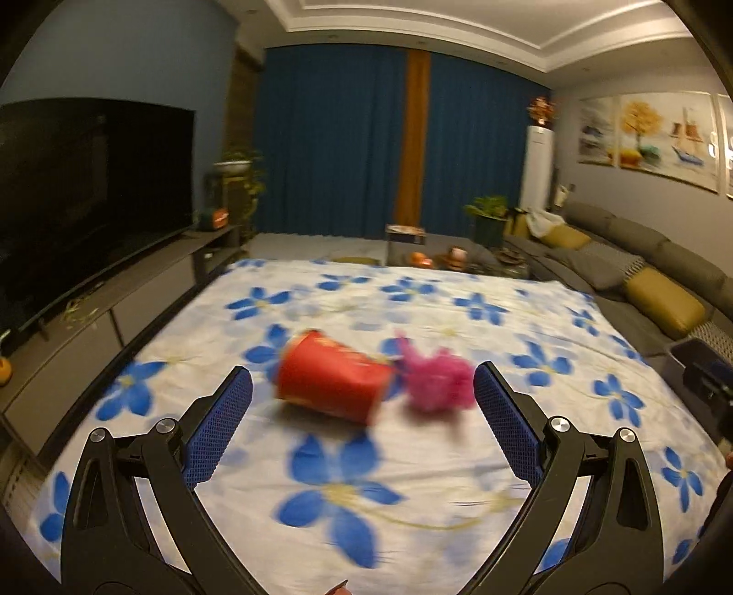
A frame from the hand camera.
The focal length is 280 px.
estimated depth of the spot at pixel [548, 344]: 0.346 m
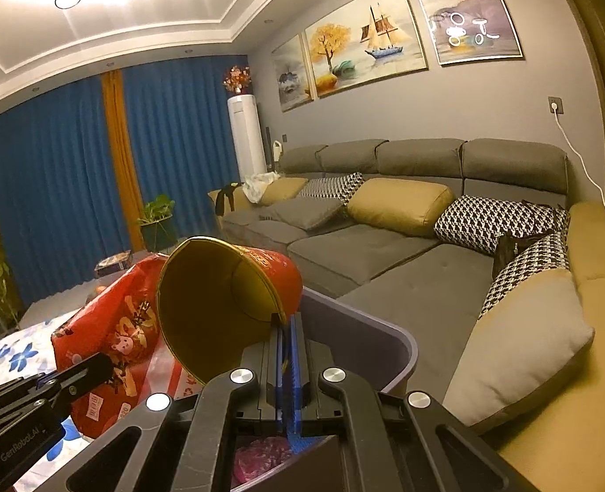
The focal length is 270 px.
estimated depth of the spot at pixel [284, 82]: 2.661 m
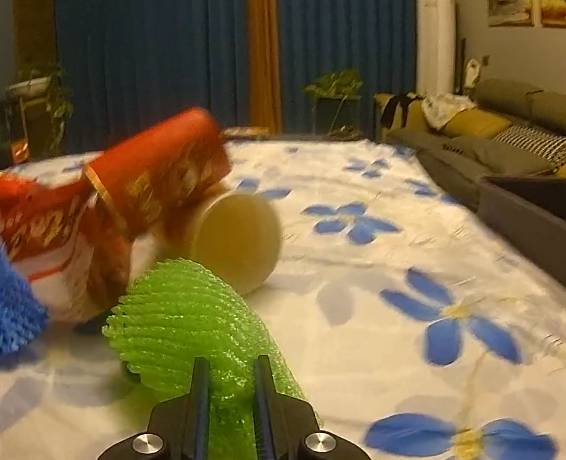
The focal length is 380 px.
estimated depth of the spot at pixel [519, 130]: 1.962 m
